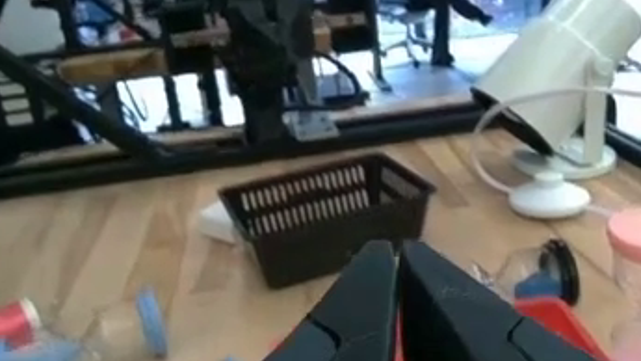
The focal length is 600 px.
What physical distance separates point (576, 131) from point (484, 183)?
0.10 m

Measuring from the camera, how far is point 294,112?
0.77 meters

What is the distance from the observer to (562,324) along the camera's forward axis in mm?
298

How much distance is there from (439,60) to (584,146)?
129.61 inches

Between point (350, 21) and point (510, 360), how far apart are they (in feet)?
1.67

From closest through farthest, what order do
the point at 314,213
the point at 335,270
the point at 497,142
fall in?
the point at 335,270 < the point at 314,213 < the point at 497,142

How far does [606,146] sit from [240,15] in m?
0.42

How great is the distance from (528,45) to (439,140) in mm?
194

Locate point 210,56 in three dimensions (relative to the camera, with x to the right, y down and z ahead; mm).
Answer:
(-97, -110, 542)

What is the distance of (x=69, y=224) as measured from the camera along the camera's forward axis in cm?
63.2

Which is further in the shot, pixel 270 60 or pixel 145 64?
pixel 145 64

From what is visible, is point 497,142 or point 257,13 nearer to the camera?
point 257,13

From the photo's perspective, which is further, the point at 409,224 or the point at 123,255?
the point at 123,255

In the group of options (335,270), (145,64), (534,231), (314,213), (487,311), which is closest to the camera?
(487,311)

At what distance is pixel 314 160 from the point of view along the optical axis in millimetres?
728

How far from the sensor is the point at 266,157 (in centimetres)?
73.7

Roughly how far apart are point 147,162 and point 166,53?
0.23 m

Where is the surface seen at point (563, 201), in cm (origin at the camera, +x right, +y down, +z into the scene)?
(20.9, 1.8, 50.9)

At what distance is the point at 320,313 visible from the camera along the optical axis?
3.00 inches

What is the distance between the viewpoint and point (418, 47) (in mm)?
3763

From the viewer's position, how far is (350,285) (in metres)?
0.09

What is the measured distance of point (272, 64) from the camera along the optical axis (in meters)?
0.49

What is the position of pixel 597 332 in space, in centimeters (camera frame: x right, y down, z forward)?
(17.3, 9.5, 37.1)
